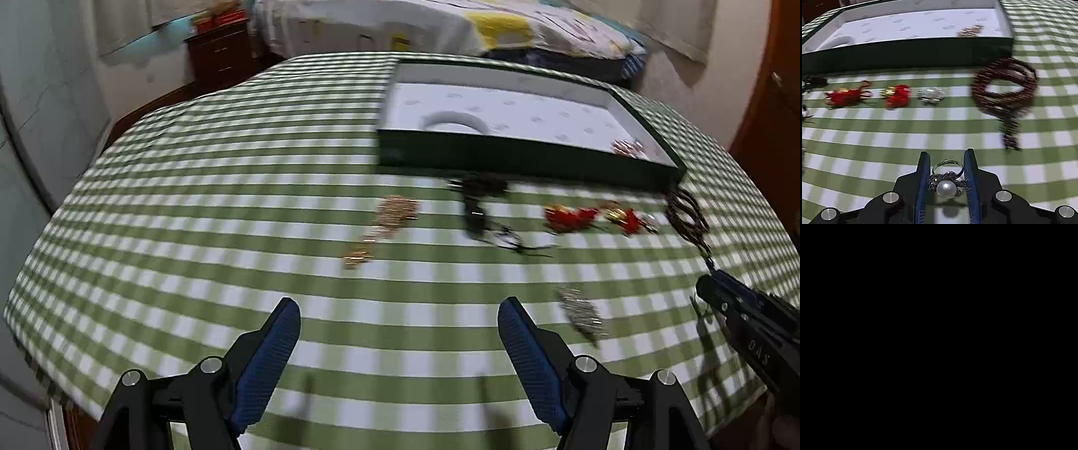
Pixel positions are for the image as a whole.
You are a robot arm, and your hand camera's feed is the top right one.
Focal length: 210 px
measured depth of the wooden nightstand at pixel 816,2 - 65.7 in
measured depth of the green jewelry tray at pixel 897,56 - 8.7 in
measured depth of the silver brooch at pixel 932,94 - 7.4 in
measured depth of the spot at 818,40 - 12.8 in
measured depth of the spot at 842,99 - 7.7 in
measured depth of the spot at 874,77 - 8.9 in
